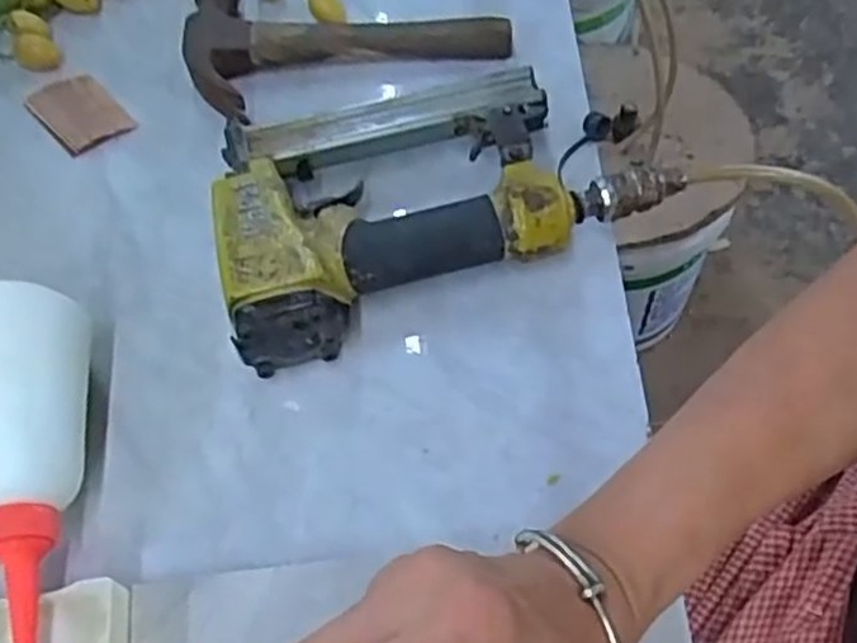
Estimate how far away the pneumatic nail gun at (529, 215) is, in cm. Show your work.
Endpoints: (217, 265), (686, 176)
Real span: about 24.9 cm
Apparent span = sqrt((686 - 217)^2 + (265 - 176)^2) = 477 px
Focal length: about 840 px
Distance = focal length * real span / apparent span = 840 * 24.9 / 477 = 43.8 cm
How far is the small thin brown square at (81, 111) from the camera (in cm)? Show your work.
Endpoints: (52, 80), (109, 142)
Real span: about 4.9 cm
Apparent span = sqrt((109 - 52)^2 + (142 - 80)^2) = 84 px
Distance = focal length * real span / apparent span = 840 * 4.9 / 84 = 49.0 cm
